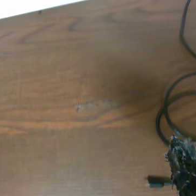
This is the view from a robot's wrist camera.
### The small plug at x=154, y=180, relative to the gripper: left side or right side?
It's right for the small plug at x=154, y=180.

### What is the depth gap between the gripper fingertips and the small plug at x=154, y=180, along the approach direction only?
The small plug at x=154, y=180: 12.7 centimetres.

